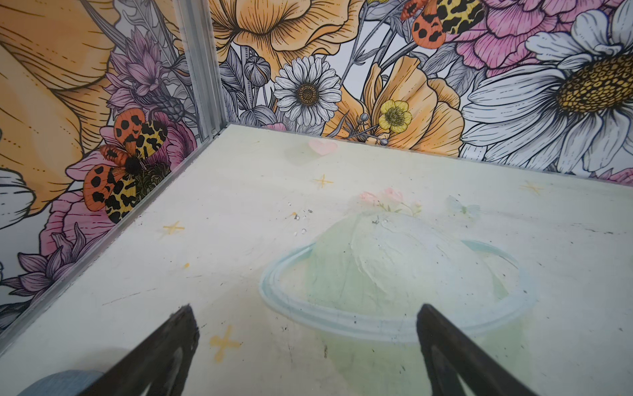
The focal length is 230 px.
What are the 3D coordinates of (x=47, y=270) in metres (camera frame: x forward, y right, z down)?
(0.229, -0.284, 0.072)

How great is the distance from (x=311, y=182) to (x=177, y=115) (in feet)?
0.864

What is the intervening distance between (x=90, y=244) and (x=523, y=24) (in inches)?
25.04

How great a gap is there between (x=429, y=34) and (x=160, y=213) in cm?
44.2

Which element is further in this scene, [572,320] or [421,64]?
[421,64]

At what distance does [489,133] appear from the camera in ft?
1.370

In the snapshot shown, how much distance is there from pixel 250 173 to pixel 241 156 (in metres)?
0.046

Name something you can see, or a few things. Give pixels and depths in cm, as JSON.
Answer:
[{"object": "blue-grey disc", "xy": [60, 380], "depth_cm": 13.0}, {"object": "bare tabletop", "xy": [237, 241], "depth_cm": 24.3}]

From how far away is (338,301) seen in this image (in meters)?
0.209

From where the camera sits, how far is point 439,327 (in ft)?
0.281

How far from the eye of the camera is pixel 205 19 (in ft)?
1.190

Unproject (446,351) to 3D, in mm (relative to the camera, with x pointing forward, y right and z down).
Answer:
(82, 45, 50)

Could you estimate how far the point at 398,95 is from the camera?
0.403 metres

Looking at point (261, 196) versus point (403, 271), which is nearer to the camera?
point (403, 271)

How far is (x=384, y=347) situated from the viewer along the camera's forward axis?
18.6 cm

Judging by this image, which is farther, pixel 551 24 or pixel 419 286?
pixel 551 24

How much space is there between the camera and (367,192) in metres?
0.323

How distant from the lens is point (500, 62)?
0.351 meters
